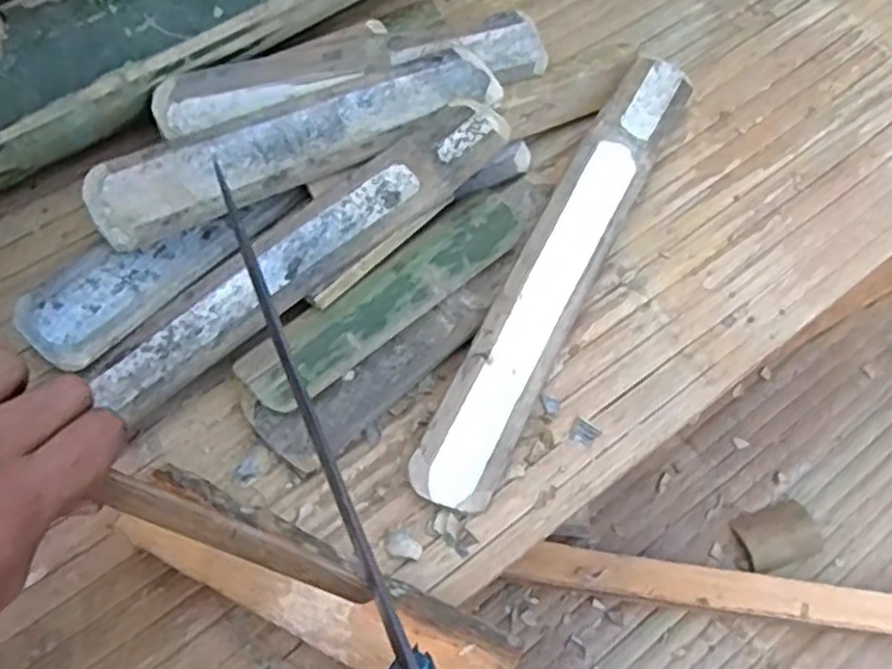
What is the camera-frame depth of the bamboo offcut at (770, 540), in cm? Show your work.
Edges: (742, 547), (815, 522)
True size parallel to the image plane ~ 10.0 cm
Apparent size = sqrt((815 - 742)**2 + (547 - 522)**2) = 77 px
Focal length ~ 730 px
Distance from the camera = focal length * true size / apparent size = 730 * 10.0 / 77 = 94.8 cm
